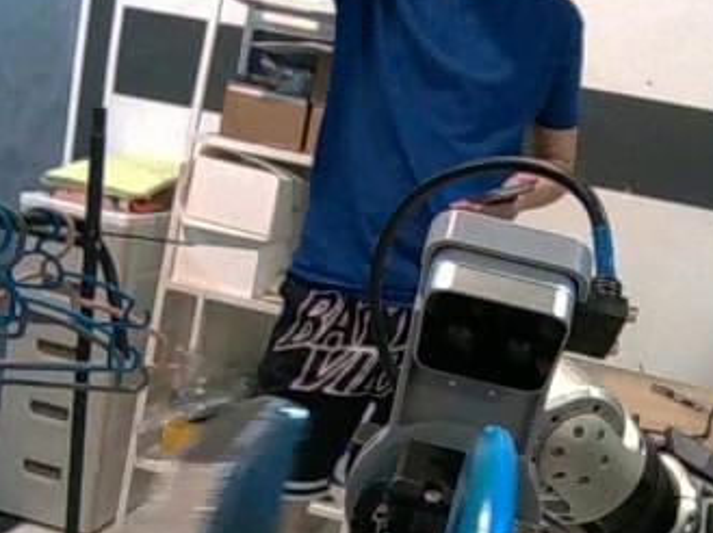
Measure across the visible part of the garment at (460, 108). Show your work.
Actual span ≈ 36.1 cm
Edges: (327, 101), (574, 114)
Apparent span = √((574 − 327)² + (114 − 101)²) = 247 px
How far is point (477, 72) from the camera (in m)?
1.174
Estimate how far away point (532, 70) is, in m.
1.204
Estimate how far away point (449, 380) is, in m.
0.275
